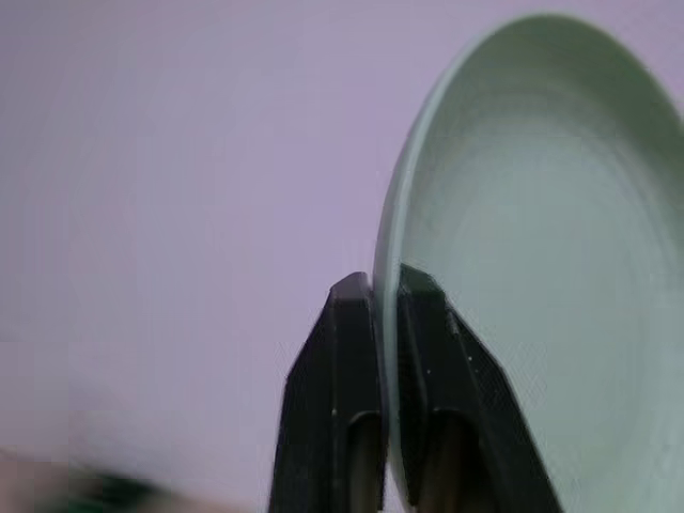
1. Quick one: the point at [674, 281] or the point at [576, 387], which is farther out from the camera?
The point at [674, 281].
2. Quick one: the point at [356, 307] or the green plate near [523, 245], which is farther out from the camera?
The green plate near [523, 245].
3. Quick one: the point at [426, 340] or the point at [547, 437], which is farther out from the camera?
The point at [547, 437].
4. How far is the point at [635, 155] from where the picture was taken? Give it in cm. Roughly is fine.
Approx. 17 centimeters.
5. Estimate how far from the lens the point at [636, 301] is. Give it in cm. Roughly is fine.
Approx. 16 centimeters.
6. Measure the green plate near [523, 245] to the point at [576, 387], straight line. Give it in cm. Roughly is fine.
Approx. 5 centimeters.
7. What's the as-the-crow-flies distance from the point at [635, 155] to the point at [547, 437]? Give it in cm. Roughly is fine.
Approx. 12 centimeters.
